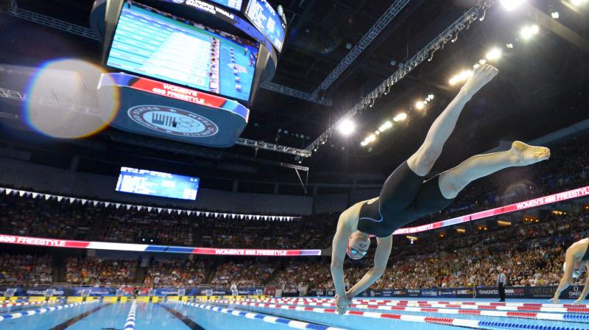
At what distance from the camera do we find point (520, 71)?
16828mm

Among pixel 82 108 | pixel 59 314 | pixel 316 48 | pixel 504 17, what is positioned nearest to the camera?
pixel 59 314

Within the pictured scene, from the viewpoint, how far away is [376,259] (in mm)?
4480

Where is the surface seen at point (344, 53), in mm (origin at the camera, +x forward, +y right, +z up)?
(15906, 2309, 5107)

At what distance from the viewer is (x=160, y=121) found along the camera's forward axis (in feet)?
40.3

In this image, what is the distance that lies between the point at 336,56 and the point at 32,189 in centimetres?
2759

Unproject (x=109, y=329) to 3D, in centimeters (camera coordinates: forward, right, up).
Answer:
(596, -318, -282)

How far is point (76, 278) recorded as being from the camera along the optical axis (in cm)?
2719

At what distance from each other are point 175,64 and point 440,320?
9713 millimetres

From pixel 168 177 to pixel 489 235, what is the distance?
27664 mm

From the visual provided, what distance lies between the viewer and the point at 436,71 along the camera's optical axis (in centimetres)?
1680

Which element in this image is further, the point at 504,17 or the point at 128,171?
the point at 128,171

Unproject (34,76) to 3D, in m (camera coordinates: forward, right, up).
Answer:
(18.28, -13.66, 4.67)

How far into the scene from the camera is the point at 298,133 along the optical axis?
26125 mm

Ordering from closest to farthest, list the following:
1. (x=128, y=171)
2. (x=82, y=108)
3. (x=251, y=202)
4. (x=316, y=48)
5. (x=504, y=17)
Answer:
1. (x=504, y=17)
2. (x=316, y=48)
3. (x=82, y=108)
4. (x=128, y=171)
5. (x=251, y=202)

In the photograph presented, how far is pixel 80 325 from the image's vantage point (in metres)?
6.84

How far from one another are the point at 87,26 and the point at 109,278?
2159 centimetres

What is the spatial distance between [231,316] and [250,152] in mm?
22549

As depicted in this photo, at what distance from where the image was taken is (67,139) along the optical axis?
27.5 meters

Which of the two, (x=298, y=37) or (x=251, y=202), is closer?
(x=298, y=37)

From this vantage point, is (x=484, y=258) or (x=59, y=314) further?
(x=484, y=258)

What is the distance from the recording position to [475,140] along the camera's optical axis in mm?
25234

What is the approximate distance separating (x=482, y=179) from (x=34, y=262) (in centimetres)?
3597
